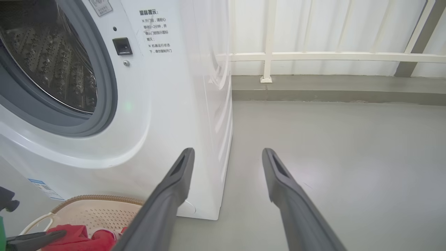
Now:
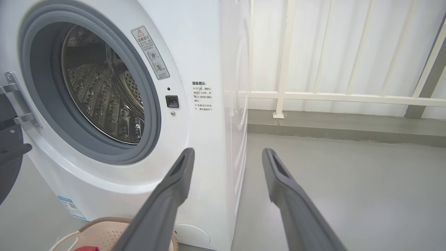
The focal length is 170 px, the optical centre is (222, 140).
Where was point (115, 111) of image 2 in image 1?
[79, 81]
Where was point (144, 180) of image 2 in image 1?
[112, 152]
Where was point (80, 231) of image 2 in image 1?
[53, 212]
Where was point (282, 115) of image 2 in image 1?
[270, 79]
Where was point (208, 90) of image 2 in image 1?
[162, 22]
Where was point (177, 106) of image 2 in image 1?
[129, 53]
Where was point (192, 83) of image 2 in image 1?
[140, 13]
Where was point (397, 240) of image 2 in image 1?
[385, 196]
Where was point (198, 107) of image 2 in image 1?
[154, 49]
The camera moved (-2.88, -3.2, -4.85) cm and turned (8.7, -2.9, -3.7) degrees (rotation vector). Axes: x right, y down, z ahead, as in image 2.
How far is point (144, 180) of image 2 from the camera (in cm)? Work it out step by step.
In image 1: (112, 152)
Lens distortion: small
Without the rotation = (112, 152) rotated by (-8.7, 2.9, 3.7) degrees = (121, 171)
Disparity in x = 121 − 144 = -23 px
Pixels from centre = 121 − 222 = -101 px
Depth = (focal length × move right − pixels from centre × move ahead) / disparity = (170 × (-2.88) − (-101) × (-4.85)) / (-23) = (-489.6 − 489.85) / (-23) = -979.45 / (-23) = 42.6 cm
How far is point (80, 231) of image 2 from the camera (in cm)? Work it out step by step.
In image 1: (53, 212)
Lens distortion: too large to triangulate
Depth by eye ≈ 44.5 cm
